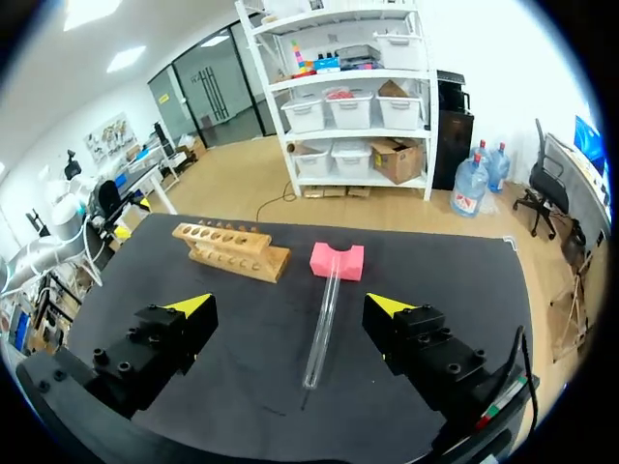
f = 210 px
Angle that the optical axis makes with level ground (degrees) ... 44°
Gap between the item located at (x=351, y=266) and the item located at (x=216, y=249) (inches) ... 2 in
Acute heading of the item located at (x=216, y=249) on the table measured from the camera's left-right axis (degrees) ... 17°
